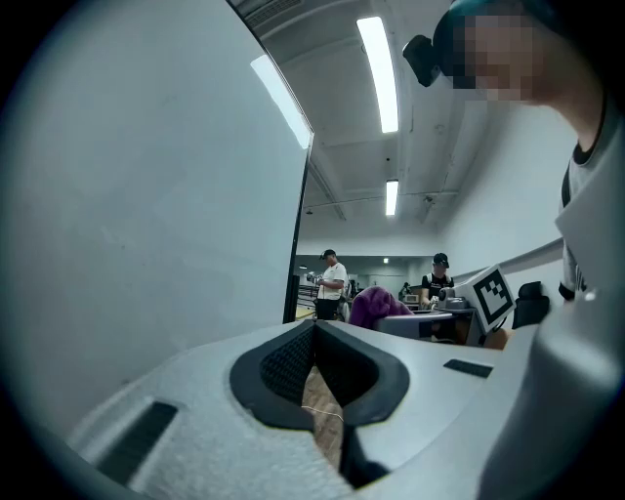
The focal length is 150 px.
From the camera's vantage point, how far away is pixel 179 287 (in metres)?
0.147

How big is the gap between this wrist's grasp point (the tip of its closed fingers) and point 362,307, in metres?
0.105

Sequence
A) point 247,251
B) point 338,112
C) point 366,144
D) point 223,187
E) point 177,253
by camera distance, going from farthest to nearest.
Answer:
point 366,144 > point 338,112 > point 247,251 > point 223,187 > point 177,253

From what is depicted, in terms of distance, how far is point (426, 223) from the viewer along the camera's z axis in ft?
12.045

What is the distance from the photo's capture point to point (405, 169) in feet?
7.194

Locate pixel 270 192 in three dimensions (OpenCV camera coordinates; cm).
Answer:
(-9.2, -12.2, 30.9)

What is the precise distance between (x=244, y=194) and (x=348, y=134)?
254.7cm

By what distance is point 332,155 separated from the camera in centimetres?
246.9

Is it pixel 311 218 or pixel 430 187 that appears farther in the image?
pixel 311 218

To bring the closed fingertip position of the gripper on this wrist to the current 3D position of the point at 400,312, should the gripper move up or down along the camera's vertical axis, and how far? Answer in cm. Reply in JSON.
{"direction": "down", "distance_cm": 4.2}

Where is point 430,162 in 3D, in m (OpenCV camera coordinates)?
(2.108, -1.526, 2.000)

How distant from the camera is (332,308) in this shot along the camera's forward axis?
84.78 inches

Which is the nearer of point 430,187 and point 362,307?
point 362,307

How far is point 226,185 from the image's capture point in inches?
8.19

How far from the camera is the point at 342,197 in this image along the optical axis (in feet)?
12.114

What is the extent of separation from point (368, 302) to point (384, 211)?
4.405 metres

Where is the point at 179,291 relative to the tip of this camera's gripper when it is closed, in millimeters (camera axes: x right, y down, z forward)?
(-176, 2, 36)

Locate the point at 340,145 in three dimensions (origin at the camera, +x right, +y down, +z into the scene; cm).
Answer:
(48.9, -177.6, 222.3)

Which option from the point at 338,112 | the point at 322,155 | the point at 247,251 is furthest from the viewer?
the point at 322,155

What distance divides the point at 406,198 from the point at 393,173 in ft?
2.953

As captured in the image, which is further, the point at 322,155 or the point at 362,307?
the point at 322,155

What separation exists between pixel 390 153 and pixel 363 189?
115.3 cm

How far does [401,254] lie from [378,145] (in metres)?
3.026

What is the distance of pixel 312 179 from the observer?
123.75 inches

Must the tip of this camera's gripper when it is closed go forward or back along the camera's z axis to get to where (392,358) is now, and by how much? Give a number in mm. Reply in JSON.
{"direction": "back", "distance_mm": 48}

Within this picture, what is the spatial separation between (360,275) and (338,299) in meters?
2.907

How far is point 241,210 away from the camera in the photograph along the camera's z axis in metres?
0.241
